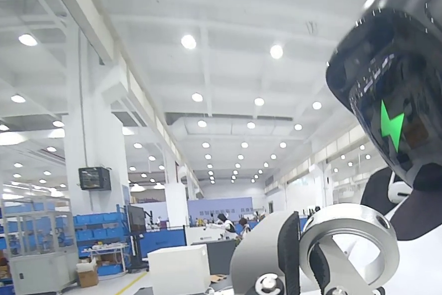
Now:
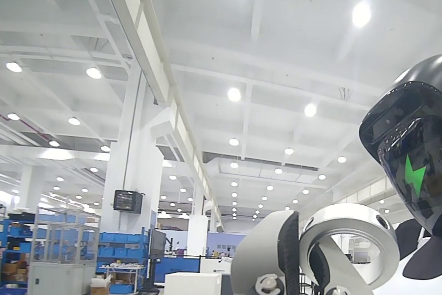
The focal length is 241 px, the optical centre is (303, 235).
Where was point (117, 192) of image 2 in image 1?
[80, 170]
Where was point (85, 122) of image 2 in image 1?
[30, 97]
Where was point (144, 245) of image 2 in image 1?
[123, 222]
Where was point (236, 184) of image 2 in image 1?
[208, 145]
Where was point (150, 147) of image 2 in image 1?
[105, 115]
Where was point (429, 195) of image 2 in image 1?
[408, 147]
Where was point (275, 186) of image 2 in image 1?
[250, 143]
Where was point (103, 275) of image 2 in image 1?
[88, 259]
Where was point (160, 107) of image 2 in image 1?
[108, 67]
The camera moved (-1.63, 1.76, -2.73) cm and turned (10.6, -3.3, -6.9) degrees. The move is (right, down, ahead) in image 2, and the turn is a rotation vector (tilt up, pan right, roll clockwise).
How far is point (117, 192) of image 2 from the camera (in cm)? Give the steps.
In image 1: (80, 170)
Lens distortion: too large to triangulate
Estimated depth ≈ 476.4 cm
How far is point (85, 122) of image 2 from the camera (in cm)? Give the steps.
In image 1: (30, 97)
Lens distortion: too large to triangulate
Estimated depth ≈ 507.2 cm
